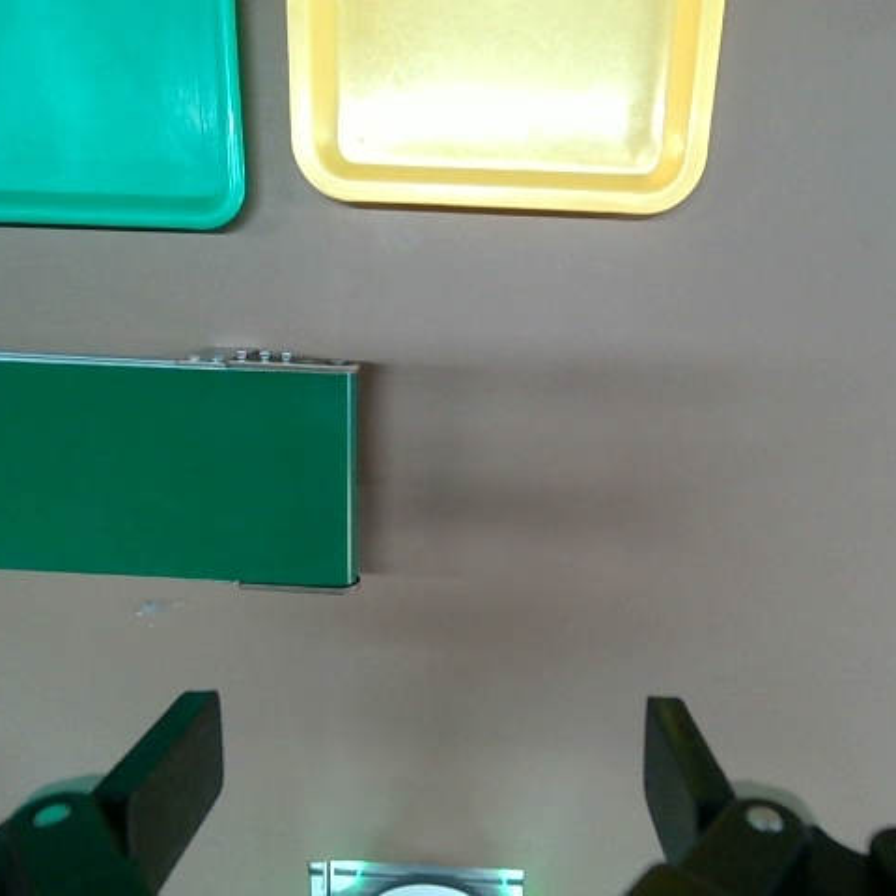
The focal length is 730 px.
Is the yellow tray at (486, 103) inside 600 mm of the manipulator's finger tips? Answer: yes
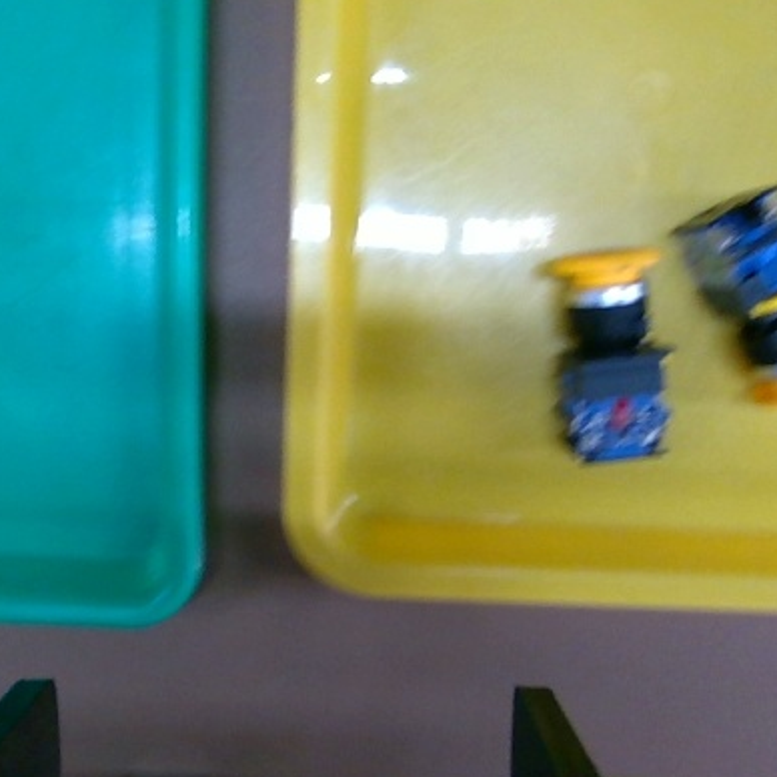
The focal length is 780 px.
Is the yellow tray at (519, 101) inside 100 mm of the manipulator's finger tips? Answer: no
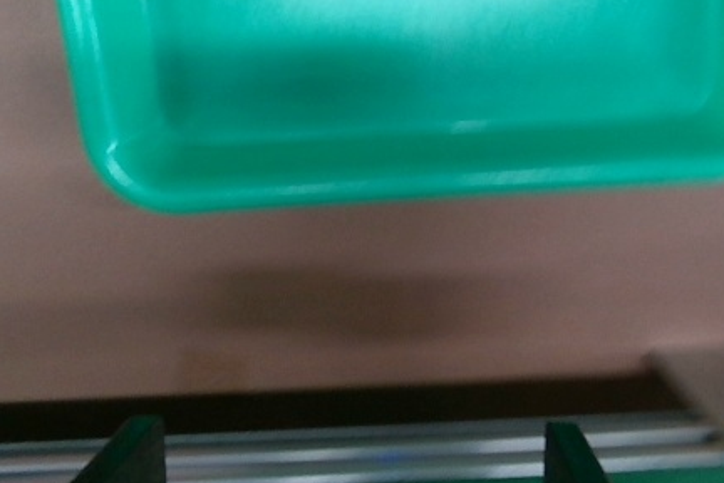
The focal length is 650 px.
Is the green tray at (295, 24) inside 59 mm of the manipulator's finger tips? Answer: no
